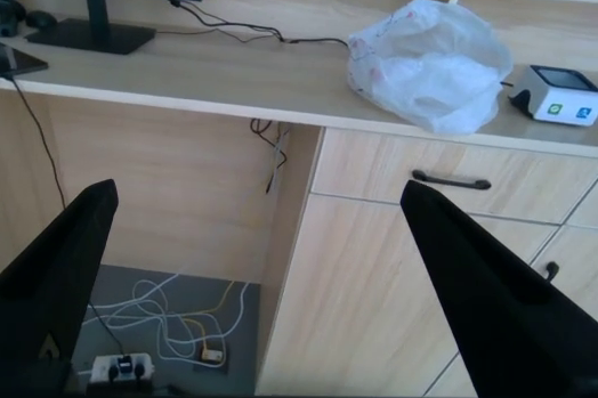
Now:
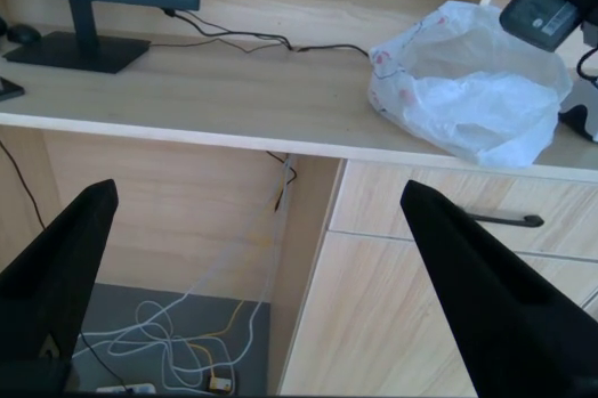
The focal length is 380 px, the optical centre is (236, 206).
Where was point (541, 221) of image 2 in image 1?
[489, 185]
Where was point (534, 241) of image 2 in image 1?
[485, 203]
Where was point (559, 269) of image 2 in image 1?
[507, 230]
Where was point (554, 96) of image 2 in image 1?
[495, 75]
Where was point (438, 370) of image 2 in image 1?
[410, 326]
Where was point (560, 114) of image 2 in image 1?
[510, 97]
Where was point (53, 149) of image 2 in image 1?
[60, 131]
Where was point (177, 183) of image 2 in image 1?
[175, 165]
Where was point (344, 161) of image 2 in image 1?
[323, 129]
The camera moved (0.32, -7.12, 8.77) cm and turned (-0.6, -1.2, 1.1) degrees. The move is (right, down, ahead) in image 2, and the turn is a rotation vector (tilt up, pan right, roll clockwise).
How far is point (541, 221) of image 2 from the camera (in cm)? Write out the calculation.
Match in image 1: (489, 185)
Lens distortion: small
With the camera's turn undone = (489, 185) rotated by (0.6, 1.2, -1.1) degrees = (500, 176)
Shift in y = 176 − 221 = -45 px
Pixels from centre = 176 − 206 = -30 px
Depth = (focal length × move down − pixels from centre × move ahead) ÷ shift = (380 × (-7.12) − (-30) × 8.77) ÷ (-45) = (-2705.6 − (-263.1)) ÷ (-45) = -2442.5 ÷ (-45) = 54.3 cm
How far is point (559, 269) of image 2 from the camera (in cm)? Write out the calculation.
Match in image 1: (507, 230)
Lens distortion: small
With the camera's turn undone = (507, 230) rotated by (0.6, 1.2, -1.1) degrees = (519, 221)
Shift in y = 221 − 269 = -48 px
Pixels from centre = 221 − 206 = 15 px
Depth = (focal length × move down − pixels from centre × move ahead) ÷ shift = (380 × (-7.12) − 15 × 8.77) ÷ (-48) = (-2705.6 − 131.55) ÷ (-48) = -2837.15 ÷ (-48) = 59.1 cm
